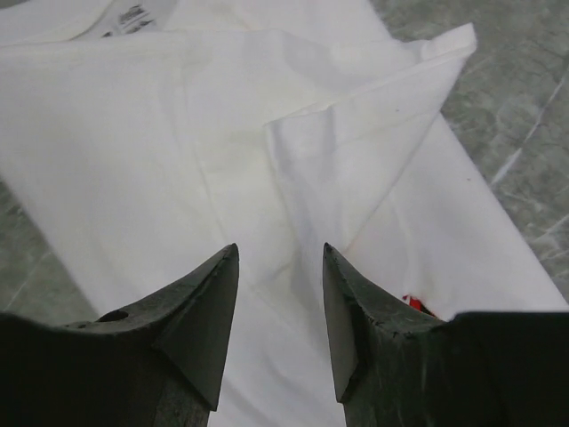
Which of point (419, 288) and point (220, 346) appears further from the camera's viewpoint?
point (419, 288)

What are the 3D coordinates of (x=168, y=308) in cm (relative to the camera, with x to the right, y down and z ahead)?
(-2.9, 2.3, 8.2)

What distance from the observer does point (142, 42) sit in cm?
22.1

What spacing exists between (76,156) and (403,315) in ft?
0.732

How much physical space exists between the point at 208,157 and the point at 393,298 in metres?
0.170

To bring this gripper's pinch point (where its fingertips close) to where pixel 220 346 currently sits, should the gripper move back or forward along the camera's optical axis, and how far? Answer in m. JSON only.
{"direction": "back", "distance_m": 0.036}

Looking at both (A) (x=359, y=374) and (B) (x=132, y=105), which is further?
(B) (x=132, y=105)

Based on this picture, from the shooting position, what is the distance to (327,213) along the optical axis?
0.239 m

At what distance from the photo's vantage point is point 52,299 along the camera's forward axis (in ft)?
0.731

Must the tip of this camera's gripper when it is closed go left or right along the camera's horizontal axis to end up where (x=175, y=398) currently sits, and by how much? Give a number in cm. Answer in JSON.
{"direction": "left", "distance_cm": 1.9}

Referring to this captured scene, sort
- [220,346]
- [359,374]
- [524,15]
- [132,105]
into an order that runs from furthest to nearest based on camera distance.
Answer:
[524,15] > [132,105] > [220,346] > [359,374]

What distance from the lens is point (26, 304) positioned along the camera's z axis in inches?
8.71

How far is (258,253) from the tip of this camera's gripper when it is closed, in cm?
8.8

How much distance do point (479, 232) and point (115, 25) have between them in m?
0.278

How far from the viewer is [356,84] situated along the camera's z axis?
0.236 meters

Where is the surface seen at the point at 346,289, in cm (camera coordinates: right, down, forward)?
(1.5, 2.1, 9.6)

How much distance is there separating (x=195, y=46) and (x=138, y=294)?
0.165m

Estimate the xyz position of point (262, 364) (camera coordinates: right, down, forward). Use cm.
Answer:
(-2.0, 10.5, 23.9)

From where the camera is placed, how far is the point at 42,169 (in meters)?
0.218

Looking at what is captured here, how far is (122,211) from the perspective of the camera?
0.224m

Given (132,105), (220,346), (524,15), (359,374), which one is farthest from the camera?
(524,15)

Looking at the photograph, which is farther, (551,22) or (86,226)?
(551,22)

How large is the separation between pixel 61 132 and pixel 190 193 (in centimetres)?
8.8

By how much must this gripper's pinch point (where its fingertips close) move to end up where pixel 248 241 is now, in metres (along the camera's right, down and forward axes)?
(-0.023, 0.001, 0.085)

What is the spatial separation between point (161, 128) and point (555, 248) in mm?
295

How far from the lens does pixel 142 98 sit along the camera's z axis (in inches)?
8.75

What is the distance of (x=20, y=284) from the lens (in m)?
0.220
